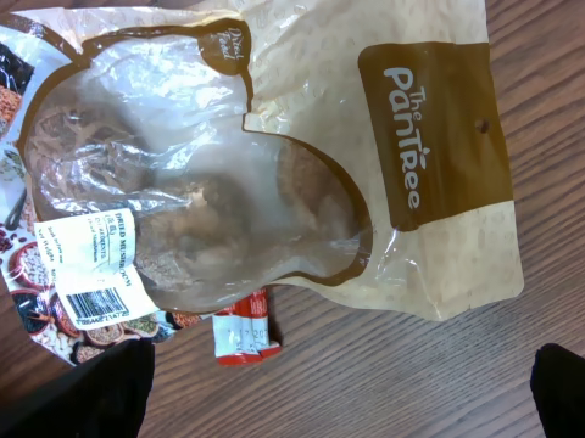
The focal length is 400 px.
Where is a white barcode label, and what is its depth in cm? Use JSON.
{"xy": [84, 242], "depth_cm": 15.6}
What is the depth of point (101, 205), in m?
0.157
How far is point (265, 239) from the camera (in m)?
0.163
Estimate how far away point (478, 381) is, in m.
0.230
